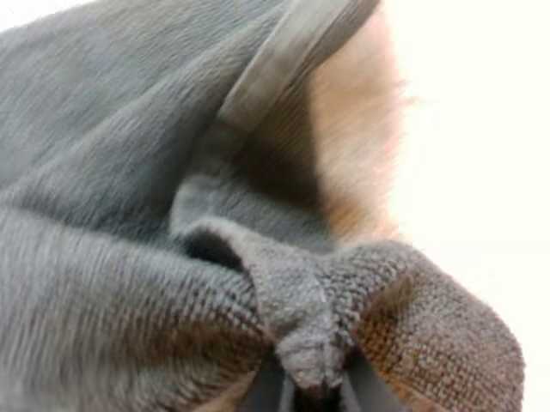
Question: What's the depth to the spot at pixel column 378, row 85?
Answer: 6.9 inches

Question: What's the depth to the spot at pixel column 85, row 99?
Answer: 6.6 inches

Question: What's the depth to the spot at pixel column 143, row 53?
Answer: 6.7 inches

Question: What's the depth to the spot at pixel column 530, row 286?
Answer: 7.8 inches

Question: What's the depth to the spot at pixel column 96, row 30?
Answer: 6.8 inches

